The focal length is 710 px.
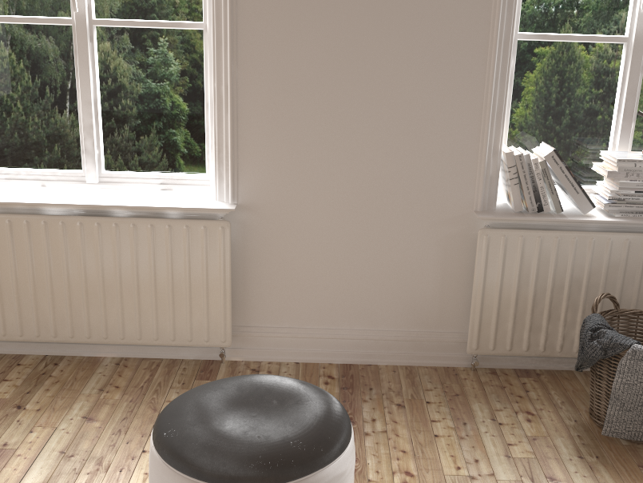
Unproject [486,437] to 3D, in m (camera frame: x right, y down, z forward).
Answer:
(0.57, 0.68, 2.45)

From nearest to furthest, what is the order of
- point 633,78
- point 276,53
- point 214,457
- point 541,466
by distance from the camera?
point 214,457, point 541,466, point 276,53, point 633,78

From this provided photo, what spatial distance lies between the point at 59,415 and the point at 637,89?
2.51 m

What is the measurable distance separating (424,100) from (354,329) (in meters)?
0.97

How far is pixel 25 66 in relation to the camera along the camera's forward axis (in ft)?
9.29

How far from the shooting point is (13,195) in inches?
110

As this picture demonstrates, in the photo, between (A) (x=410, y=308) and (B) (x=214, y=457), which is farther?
(A) (x=410, y=308)

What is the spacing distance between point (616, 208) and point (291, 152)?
1.27m

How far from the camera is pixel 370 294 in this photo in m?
2.88

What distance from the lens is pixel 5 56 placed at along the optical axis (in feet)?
9.25

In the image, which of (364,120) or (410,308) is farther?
(410,308)

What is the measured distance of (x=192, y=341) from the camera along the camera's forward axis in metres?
2.86

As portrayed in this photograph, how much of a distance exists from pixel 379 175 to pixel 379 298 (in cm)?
51

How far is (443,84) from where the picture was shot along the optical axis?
262 cm

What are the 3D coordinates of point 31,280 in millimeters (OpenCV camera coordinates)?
(-1134, 151, 2788)

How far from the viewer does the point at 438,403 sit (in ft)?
8.72

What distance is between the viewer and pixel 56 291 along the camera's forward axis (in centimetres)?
281

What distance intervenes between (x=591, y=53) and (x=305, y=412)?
1.90m

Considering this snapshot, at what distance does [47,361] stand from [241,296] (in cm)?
83

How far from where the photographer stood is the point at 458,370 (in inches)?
115

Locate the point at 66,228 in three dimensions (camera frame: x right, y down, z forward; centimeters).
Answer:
(-98, -5, 273)

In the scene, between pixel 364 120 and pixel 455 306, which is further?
pixel 455 306

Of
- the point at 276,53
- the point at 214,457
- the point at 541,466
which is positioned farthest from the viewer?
the point at 276,53
